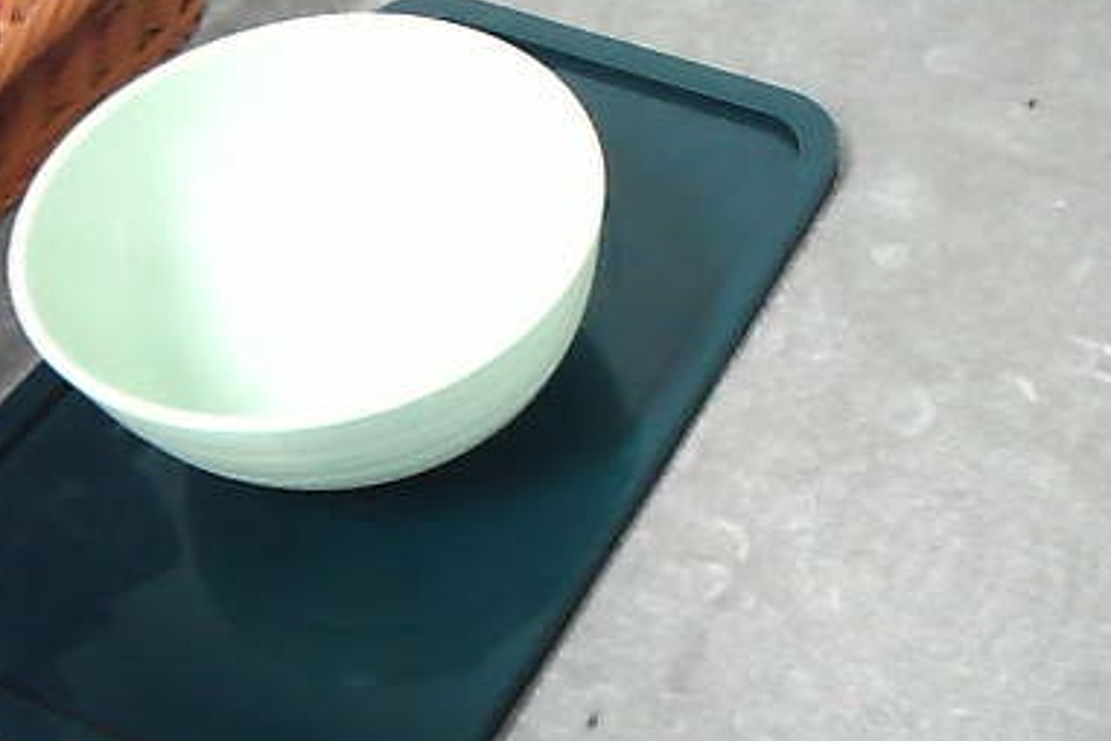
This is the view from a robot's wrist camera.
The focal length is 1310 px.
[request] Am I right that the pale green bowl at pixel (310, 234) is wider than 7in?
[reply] no
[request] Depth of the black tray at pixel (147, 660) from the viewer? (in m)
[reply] approximately 0.306m
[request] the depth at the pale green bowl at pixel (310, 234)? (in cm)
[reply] approximately 35.2cm
